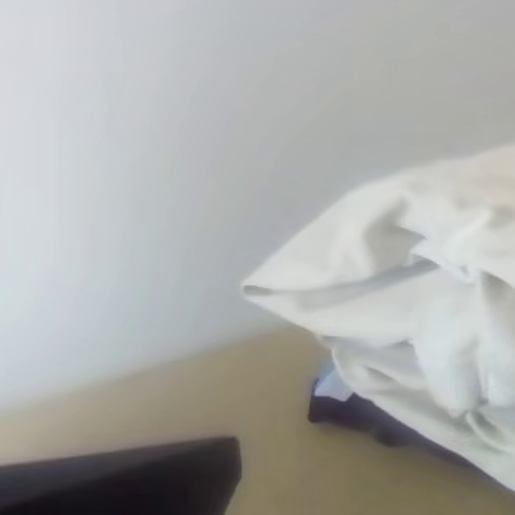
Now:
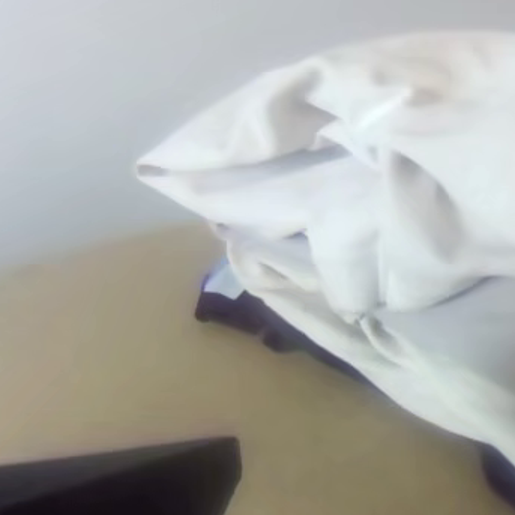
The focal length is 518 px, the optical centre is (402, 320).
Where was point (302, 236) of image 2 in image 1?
[407, 345]
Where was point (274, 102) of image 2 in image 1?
[369, 229]
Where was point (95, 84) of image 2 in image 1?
[180, 199]
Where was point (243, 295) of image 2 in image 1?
[353, 397]
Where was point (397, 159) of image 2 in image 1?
[486, 278]
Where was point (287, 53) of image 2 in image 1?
[361, 156]
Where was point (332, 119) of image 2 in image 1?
[422, 239]
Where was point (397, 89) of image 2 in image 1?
[477, 212]
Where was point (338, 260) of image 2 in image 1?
[443, 366]
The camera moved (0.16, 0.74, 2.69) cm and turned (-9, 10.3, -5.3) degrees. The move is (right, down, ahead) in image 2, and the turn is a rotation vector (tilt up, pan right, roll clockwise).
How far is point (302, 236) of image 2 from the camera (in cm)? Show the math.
Same point in image 1: (407, 345)
Lens distortion: small
With the camera's turn undone = (407, 345) rotated by (9, -10.3, 5.3) degrees = (314, 259)
Disparity in y = 259 − 236 = 23 px
Pixels from centre = 259 − 320 = -61 px
Depth = (focal length × move down − pixels from centre × move ahead) ÷ disparity = (518 × 0.74 − (-61) × 2.69) ÷ 23 = (383.32 − (-164.09)) ÷ 23 = 547.41 ÷ 23 = 23.8 cm
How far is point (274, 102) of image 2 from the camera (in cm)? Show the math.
Same point in image 1: (369, 229)
Lens distortion: too large to triangulate
Depth ≈ 19.1 cm
